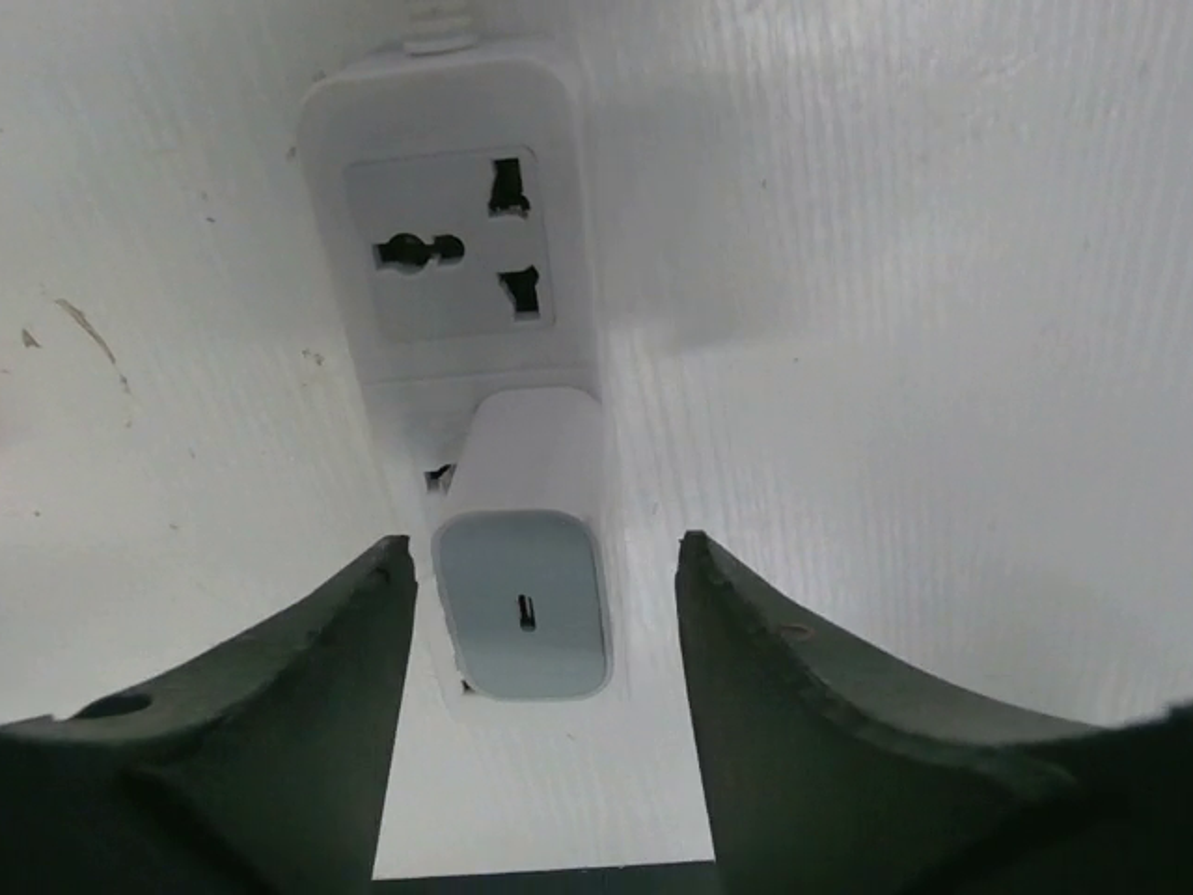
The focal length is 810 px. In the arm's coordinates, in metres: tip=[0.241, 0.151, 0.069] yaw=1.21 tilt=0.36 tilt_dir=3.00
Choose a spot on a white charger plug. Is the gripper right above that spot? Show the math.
White charger plug: at (521, 601)
Where the gripper would land: (535, 543)
Gap right in the picture ≈ -0.001 m
Gap up in the picture ≈ -0.003 m
Picture right, in the arm's axes = (cos(yaw), sin(yaw)) = (cos(1.21), sin(1.21)) = (0.353, 0.936)
Picture up, in the arm's axes = (-sin(yaw), cos(yaw)) = (-0.936, 0.353)
Move = gap right · picture right + gap up · picture up = -0.001 · (0.353, 0.936) + (-0.003) · (-0.936, 0.353) = (0.002, -0.002) m
Goal = tip + move = (0.241, 0.151) + (0.002, -0.002) = (0.243, 0.149) m
Length of the move = √(0.002² + (-0.002)²) = 0.003 m
Lined up (within 0.02 m)? 0.003 < 0.02, so yes
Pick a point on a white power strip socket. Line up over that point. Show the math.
White power strip socket: at (446, 245)
Where the gripper would land: (535, 543)
Gap right in the picture ≈ -0.019 m
Gap up in the picture ≈ 0.047 m
Picture right, in the arm's axes = (cos(yaw), sin(yaw)) = (cos(1.21), sin(1.21)) = (0.353, 0.936)
Picture up, in the arm's axes = (-sin(yaw), cos(yaw)) = (-0.936, 0.353)
Move = gap right · picture right + gap up · picture up = -0.019 · (0.353, 0.936) + 0.047 · (-0.936, 0.353) = (-0.051, -0.001) m
Goal = tip + move = (0.241, 0.151) + (-0.051, -0.001) = (0.190, 0.150) m
Length of the move = √((-0.051)² + (-0.001)²) = 0.051 m
Lined up before moving (within 0.02 m)? 0.051 ≥ 0.02, so no
